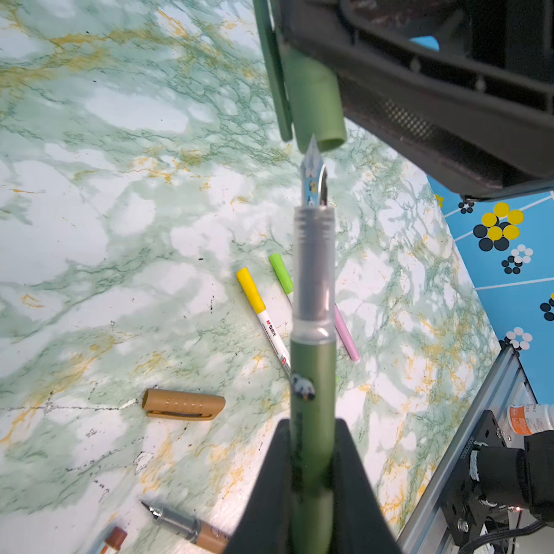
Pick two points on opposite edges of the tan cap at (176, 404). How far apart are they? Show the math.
Real size ≈ 5.6 cm
Edges: (142, 401), (222, 409)
Size in pixels = √((222 - 142)² + (409 - 401)²) = 80 px
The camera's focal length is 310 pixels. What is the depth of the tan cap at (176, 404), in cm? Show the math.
Depth = focal length · real size / size in pixels = 310 · 5.6 / 80 = 21.7 cm
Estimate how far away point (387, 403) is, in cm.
37.0
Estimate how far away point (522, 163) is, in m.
0.08
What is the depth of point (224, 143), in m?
0.33
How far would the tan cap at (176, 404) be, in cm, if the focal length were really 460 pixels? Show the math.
Depth = focal length · real size / size in pixels = 460 · 5.6 / 80 = 32.2 cm
